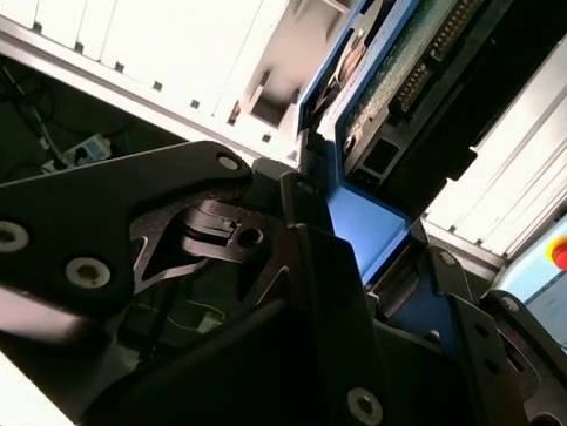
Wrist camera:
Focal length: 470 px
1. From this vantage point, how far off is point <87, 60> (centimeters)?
46.4 centimeters
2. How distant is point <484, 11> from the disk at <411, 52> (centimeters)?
2.4 centimeters
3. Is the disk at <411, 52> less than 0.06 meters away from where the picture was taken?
no
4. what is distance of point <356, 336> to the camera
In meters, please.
0.077 meters
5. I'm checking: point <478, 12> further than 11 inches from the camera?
no
